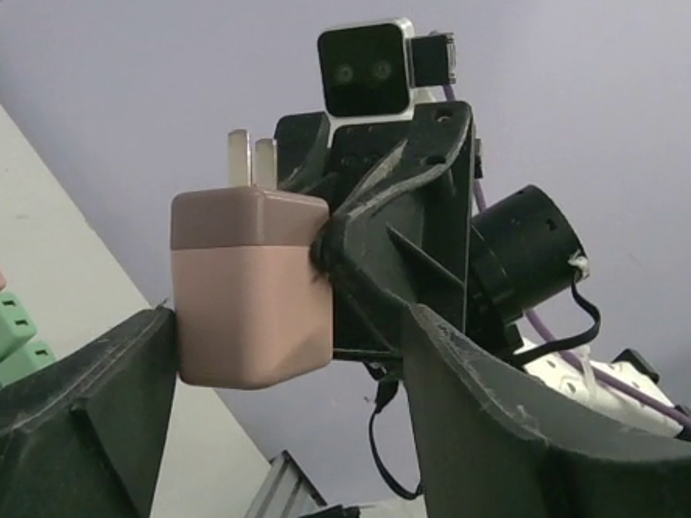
[request] How much distance separates the camera from the point at (536,269) (centimetres)? No need to be exact.
[reply] 29
[request] Distance of the point at (477,109) from the lens (centimetres)? No need to be exact.
[reply] 77
[request] What is the distance between the camera and the point at (375,360) (centimetres)? No need to be exact.
[reply] 22
[request] Is the point at (223,173) or the point at (382,131) the nearer one?
[reply] point at (382,131)
[request] Kindly provide the distance between the point at (150,299) and the point at (536,269). Answer in centimetres. No need to be exact.
[reply] 63
[request] depth from camera for the point at (150,299)
Answer in centimetres. No need to be exact.
[reply] 81
[request] Looking at this photo, what's the depth of the point at (470,133) (centimetres)? No need to be exact.
[reply] 24
[request] How far off is the point at (477,109) from the point at (375,360) (centimetres)? No need to be exact.
[reply] 61
